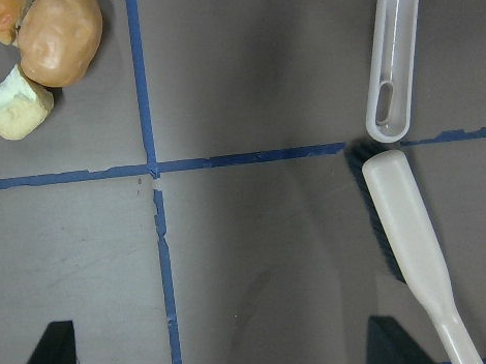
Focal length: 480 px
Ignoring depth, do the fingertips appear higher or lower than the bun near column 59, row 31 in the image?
lower
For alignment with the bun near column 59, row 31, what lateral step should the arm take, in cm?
left: 11.4 cm
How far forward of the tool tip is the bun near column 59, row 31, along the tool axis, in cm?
approximately 25.1 cm
